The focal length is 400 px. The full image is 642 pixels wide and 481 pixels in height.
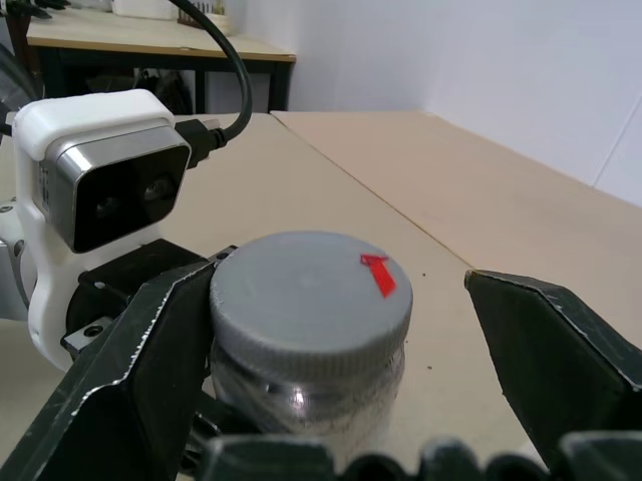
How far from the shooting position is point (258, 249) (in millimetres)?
97

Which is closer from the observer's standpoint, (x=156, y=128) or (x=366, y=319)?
(x=366, y=319)

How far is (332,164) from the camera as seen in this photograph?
1.843 ft

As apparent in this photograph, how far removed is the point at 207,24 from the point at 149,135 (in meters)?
0.118

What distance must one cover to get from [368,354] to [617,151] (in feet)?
2.343

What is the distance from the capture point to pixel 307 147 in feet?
1.987

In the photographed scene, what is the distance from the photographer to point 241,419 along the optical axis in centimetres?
9.0

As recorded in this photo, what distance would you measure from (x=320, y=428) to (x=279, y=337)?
0.080ft

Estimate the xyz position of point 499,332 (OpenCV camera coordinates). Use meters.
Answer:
(0.041, 0.021, 0.087)

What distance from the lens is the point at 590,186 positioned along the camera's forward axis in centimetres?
64.9

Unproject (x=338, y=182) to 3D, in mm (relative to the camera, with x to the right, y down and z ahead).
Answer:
(29, -73, 512)

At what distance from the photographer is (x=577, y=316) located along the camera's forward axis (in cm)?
6.8

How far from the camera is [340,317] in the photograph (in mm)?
82

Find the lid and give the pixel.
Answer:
[311,292]

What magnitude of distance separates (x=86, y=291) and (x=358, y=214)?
330mm

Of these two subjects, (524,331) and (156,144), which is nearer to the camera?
(524,331)

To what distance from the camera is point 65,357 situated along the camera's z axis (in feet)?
0.493

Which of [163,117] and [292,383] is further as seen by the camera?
[163,117]
